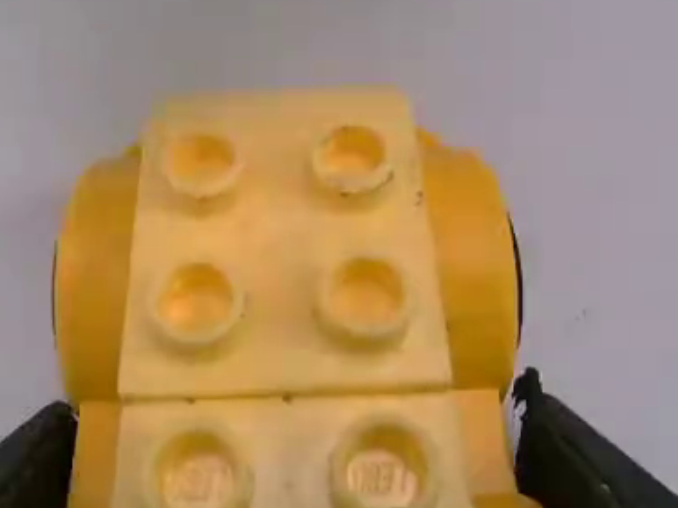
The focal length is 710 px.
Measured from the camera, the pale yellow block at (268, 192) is 70 mm away.
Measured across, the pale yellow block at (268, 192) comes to 29 mm.
